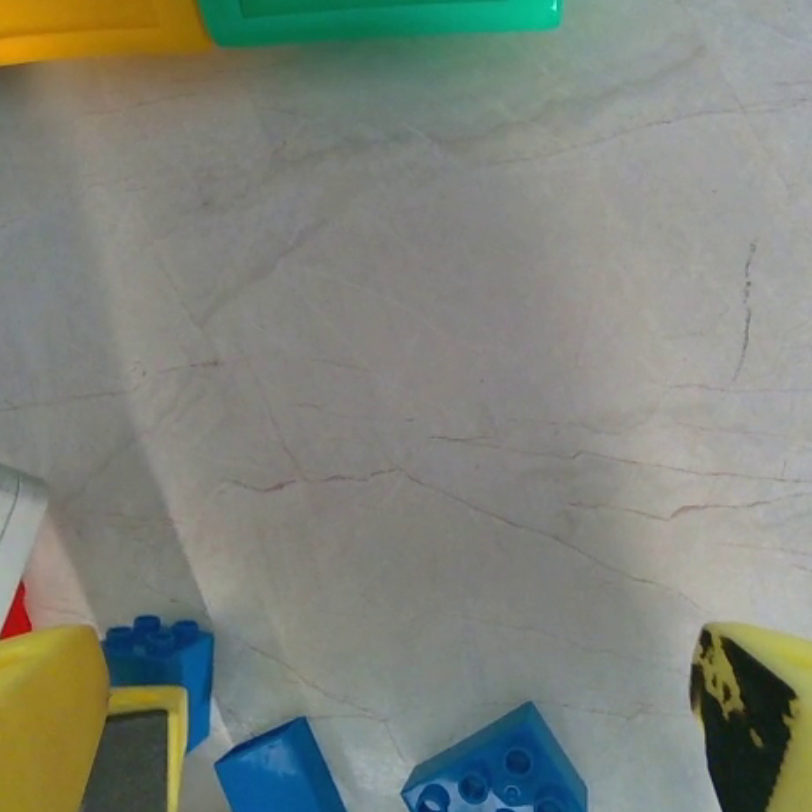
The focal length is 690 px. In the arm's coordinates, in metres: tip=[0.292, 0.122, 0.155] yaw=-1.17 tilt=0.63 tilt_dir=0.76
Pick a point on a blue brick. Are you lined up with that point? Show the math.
Blue brick: at (509, 772)
Spot straight below the gripper: (502, 556)
Offset right in the image ≈ 0.003 m
Offset up in the image ≈ -0.061 m
Image right, in the arm's axes = (cos(yaw), sin(yaw)) = (cos(-1.17), sin(-1.17)) = (0.390, -0.921)
Image up, in the arm's axes = (-sin(yaw), cos(yaw)) = (0.921, 0.390)
Move = offset right × image right + offset up × image up = 0.003 × (0.390, -0.921) + (-0.061) × (0.921, 0.390) = (-0.055, -0.027) m
New position = tip + move = (0.292, 0.122) + (-0.055, -0.027) = (0.237, 0.095) m
Distance to move = √((-0.055)² + (-0.027)²) = 0.061 m
Lined up (within 0.02 m)? 0.061 ≥ 0.02, so no
